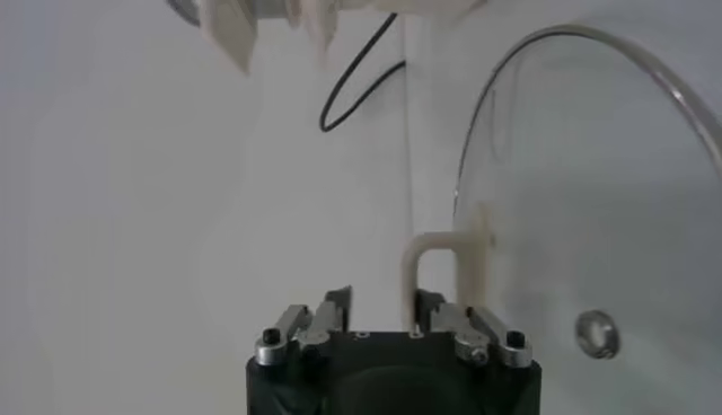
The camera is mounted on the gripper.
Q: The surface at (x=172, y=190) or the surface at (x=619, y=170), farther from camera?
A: the surface at (x=172, y=190)
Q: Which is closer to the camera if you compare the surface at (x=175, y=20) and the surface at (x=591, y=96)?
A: the surface at (x=591, y=96)
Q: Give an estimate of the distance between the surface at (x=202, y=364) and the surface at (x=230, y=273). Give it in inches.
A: about 5.6 inches
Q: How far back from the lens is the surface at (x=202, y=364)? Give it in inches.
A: about 21.4 inches
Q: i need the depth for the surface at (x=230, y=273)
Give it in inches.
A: about 21.3 inches
